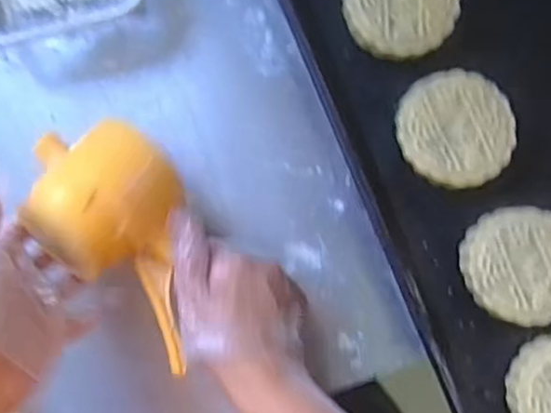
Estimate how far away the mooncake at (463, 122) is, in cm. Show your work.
Edge pixels: (395, 129), (516, 129)
Physical size: about 8.0 cm
Size in pixels = 516 - 395 = 121 px
Focal length: about 660 px
Depth = focal length * physical size / size in pixels = 660 * 8.0 / 121 = 43.6 cm
